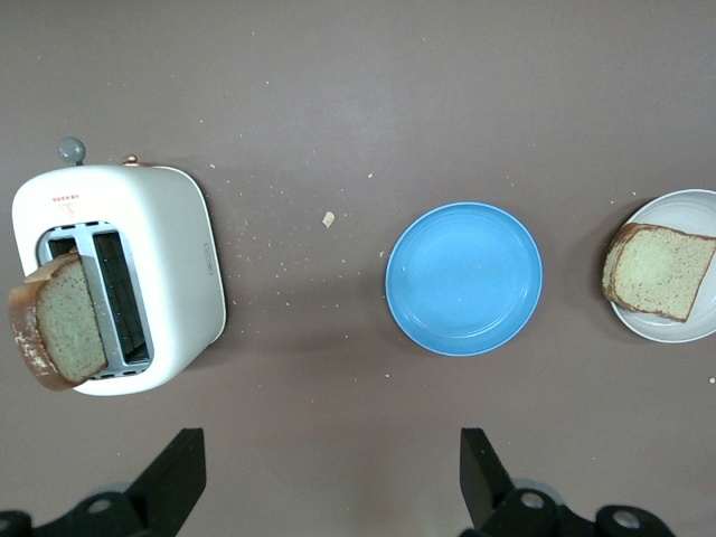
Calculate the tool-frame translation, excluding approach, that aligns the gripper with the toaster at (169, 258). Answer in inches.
To center the toaster at (169, 258) on the tool axis, the gripper moves 7.0 in left and 2.1 in up.
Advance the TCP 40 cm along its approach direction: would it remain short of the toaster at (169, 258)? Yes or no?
no
